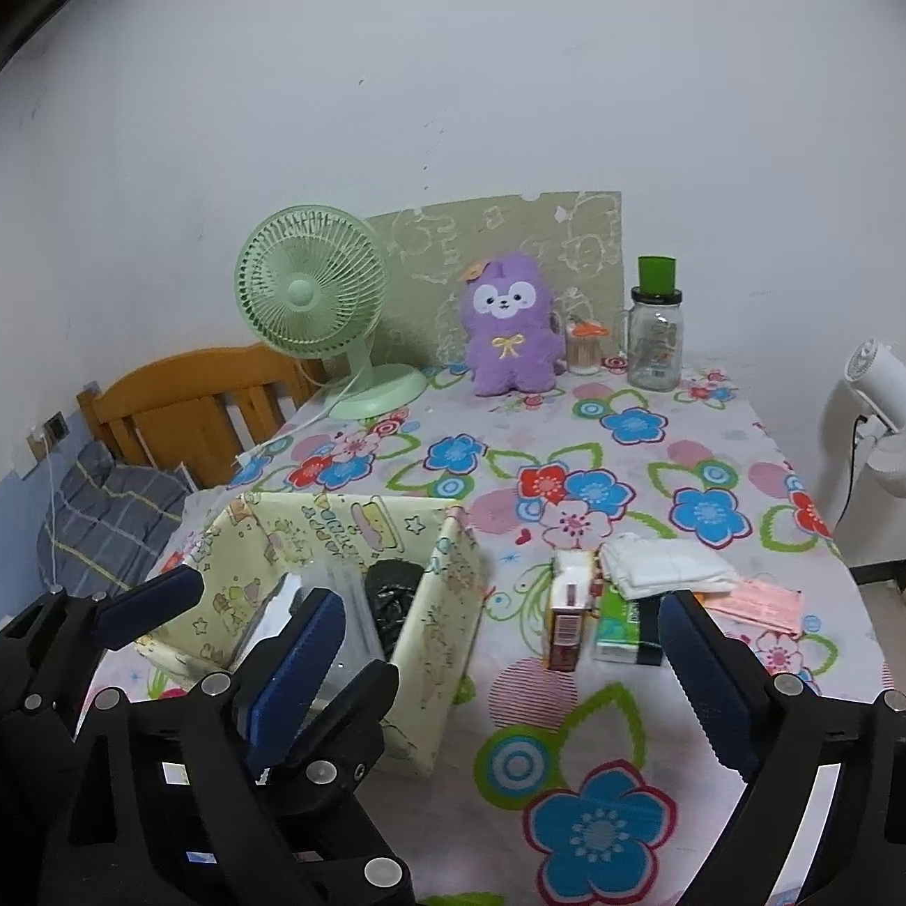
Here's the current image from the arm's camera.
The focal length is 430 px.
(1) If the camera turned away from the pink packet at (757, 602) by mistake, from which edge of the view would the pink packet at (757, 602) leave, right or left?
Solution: right
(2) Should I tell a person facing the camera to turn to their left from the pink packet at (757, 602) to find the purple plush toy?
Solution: no
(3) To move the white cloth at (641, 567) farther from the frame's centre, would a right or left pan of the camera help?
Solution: left
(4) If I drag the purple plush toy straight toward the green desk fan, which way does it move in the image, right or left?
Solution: left
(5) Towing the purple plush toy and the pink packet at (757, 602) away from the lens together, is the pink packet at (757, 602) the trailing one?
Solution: yes
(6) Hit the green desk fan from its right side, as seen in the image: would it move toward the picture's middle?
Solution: no
